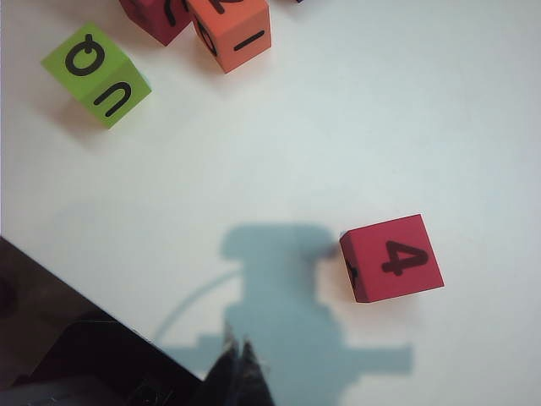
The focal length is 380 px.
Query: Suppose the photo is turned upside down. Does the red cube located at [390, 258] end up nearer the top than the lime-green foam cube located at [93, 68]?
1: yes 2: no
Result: 1: yes
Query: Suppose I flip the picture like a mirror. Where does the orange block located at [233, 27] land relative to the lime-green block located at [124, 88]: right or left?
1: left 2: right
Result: 1: left
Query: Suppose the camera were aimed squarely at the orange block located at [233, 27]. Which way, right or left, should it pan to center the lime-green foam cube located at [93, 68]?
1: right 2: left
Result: 2: left
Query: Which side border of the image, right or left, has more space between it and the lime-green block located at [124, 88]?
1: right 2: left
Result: 1: right
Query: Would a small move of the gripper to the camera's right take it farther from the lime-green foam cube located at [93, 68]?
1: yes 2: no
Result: 1: yes
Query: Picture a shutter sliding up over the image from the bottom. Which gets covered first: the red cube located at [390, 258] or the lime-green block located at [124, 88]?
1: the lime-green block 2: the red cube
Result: 2: the red cube
